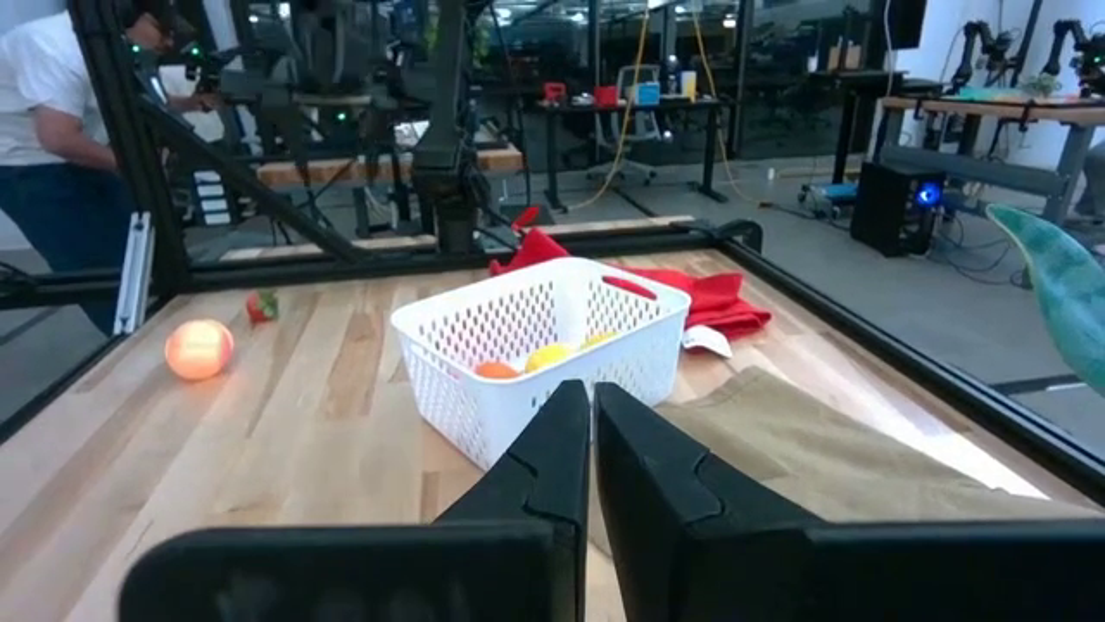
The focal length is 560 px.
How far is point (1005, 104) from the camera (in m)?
2.486
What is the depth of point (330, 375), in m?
0.508
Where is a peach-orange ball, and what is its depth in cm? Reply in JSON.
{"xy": [201, 339], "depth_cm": 49.9}
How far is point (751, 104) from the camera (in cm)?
426.0
